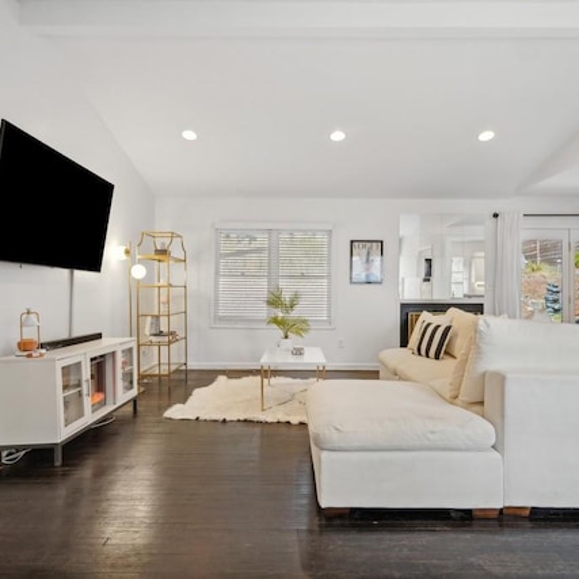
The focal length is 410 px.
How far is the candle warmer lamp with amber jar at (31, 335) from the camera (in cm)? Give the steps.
Edges: (27, 308), (30, 357)
Actual size ≈ 34.1 cm
Apparent size = √((30 − 27)² + (357 − 308)²) = 49 px
Depth = focal length × actual size / apparent size = 410 × 34.1 / 49 = 285.3 cm
